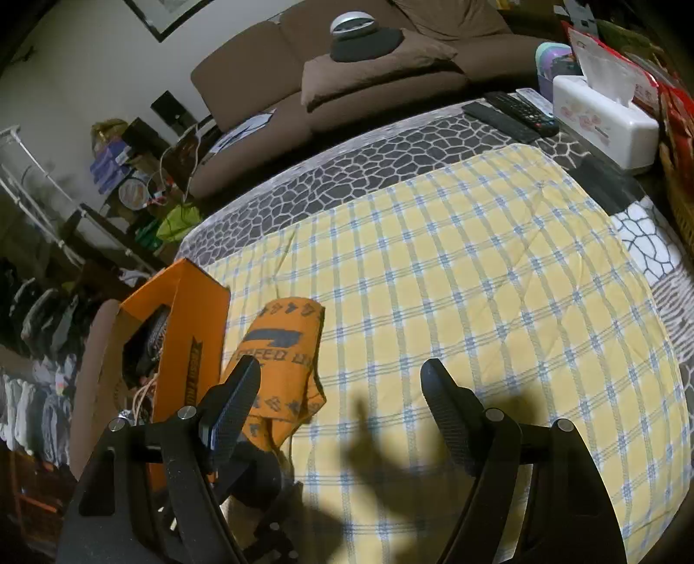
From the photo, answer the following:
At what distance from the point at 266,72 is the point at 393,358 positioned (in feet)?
5.068

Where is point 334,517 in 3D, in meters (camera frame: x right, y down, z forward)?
(-0.006, 0.192, 0.163)

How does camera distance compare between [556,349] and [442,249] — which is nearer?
[556,349]

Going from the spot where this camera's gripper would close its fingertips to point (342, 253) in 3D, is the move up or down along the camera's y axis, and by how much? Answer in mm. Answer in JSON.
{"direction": "up", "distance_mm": 78}

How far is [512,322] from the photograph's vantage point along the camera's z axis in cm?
19.0

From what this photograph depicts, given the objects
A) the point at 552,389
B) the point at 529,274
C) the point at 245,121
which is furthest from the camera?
the point at 245,121

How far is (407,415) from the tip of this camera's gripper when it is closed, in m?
0.104

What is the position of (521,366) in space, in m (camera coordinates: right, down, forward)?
(0.141, 0.062, 0.168)

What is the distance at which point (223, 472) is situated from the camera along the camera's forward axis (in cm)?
16.9

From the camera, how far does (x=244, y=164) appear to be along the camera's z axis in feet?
2.993

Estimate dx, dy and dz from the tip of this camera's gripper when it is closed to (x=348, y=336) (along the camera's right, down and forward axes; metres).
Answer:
(0.006, 0.011, 0.126)

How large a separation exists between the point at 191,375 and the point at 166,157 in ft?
3.709

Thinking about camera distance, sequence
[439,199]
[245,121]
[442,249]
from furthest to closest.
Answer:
[245,121] → [439,199] → [442,249]

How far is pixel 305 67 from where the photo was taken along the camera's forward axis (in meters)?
0.771

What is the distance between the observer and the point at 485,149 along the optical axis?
31.0 centimetres

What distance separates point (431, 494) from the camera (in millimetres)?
147

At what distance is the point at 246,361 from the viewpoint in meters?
0.108

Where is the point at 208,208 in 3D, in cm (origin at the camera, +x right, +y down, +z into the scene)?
(-61.9, -37.4, 110.3)

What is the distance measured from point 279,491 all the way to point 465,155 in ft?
1.499

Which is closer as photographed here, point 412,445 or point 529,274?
point 412,445

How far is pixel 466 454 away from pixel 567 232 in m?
0.259

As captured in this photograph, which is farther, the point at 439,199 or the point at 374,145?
the point at 374,145

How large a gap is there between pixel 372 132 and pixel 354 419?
0.499 metres

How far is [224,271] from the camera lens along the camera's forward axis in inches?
16.37

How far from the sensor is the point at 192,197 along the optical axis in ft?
3.510

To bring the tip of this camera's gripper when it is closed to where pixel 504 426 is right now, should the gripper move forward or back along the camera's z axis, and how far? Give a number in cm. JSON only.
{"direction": "back", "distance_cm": 6.5}

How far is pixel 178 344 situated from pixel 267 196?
0.348 m
